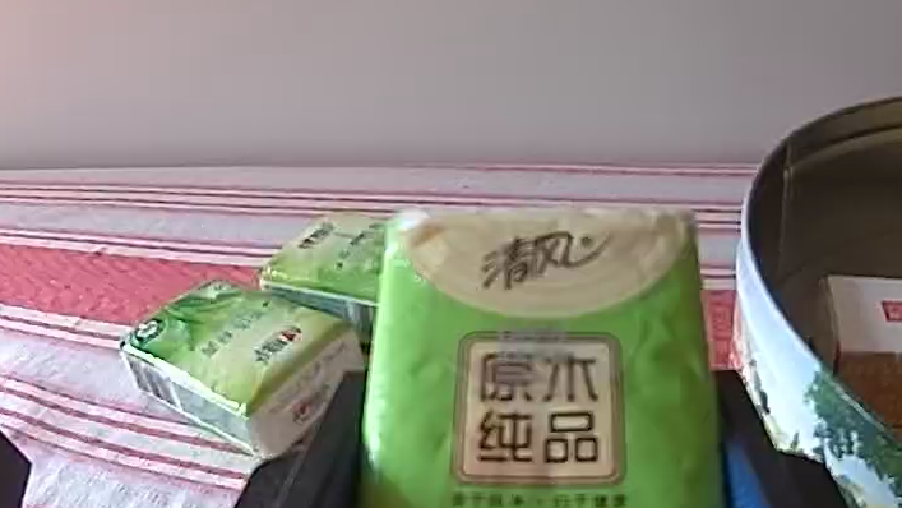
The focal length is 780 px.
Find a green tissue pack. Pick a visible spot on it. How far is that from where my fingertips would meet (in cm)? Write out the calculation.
Where the fingertips would meet: pixel (541, 407), depth ≈ 12.9 cm
Green tissue pack: pixel (540, 475), depth ≈ 9.1 cm
Ahead = object depth − fingertip depth = 9.1 − 12.9 = -3.8 cm
Right of the fingertips ≈ 0.0 cm
Down from the fingertips ≈ -0.2 cm
Distance = √(ahead² + right² + down²) = √((-3.8)² + 0.0² + (-0.2)²) = 3.8 cm
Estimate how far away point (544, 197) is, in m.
0.37
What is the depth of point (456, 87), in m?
0.40
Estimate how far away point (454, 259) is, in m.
0.11
